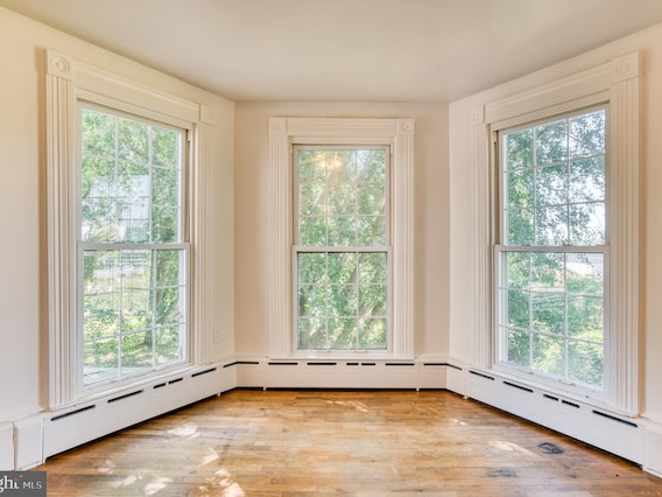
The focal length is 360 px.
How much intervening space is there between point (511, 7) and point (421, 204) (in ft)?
5.29

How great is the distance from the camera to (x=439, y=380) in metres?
3.20

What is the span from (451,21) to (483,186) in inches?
52.4

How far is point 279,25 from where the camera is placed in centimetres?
210

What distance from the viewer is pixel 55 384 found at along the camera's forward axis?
85.9 inches

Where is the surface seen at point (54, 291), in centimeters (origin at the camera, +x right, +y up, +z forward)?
(-166, -26, 218)

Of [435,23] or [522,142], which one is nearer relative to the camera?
[435,23]

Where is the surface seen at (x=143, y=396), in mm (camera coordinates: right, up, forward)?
(-1371, -1083, 2649)

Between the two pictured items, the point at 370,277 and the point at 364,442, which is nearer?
the point at 364,442

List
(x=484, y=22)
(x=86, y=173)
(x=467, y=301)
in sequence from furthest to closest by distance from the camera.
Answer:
(x=467, y=301) → (x=86, y=173) → (x=484, y=22)

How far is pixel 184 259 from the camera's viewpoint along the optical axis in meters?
2.97

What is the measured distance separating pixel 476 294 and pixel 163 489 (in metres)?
2.54

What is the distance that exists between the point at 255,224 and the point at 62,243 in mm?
1439

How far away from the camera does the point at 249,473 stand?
2.02 meters

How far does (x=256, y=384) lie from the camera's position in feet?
10.7

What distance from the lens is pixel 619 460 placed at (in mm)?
2117

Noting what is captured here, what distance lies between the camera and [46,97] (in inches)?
84.9

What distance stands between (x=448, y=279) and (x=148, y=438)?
262cm

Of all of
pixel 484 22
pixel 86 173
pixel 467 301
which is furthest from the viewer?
pixel 467 301

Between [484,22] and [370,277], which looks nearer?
[484,22]

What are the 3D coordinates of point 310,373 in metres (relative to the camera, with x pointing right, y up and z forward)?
(-0.18, -1.13, 3.23)

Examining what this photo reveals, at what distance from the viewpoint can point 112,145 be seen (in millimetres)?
2543

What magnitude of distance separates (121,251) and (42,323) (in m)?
0.64
